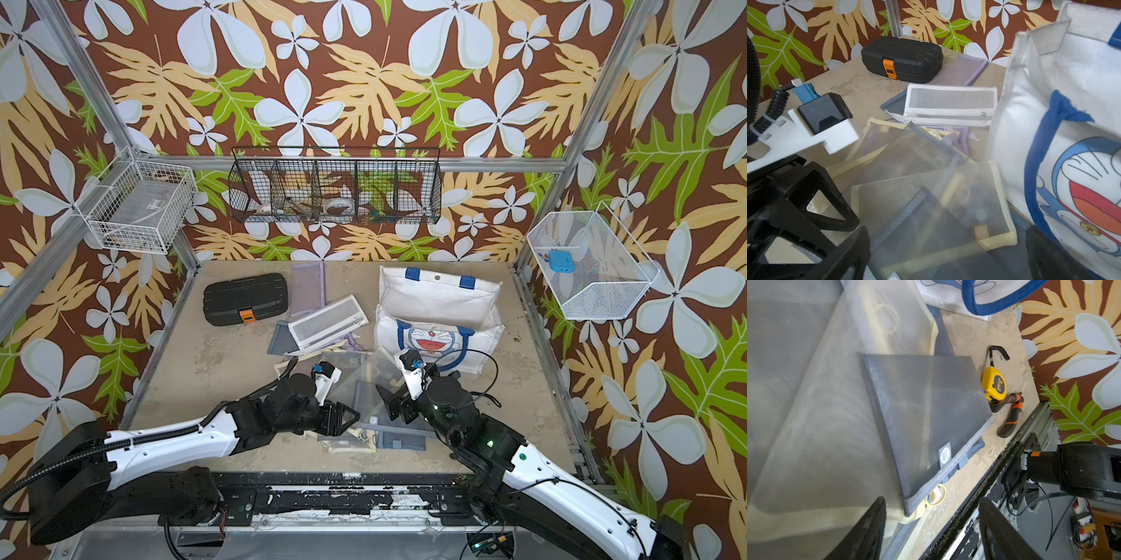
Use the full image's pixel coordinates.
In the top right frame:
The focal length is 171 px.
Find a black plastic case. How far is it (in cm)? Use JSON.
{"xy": [902, 58], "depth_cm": 49.5}
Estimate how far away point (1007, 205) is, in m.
0.271
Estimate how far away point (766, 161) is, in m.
0.137
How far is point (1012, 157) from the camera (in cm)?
24.6
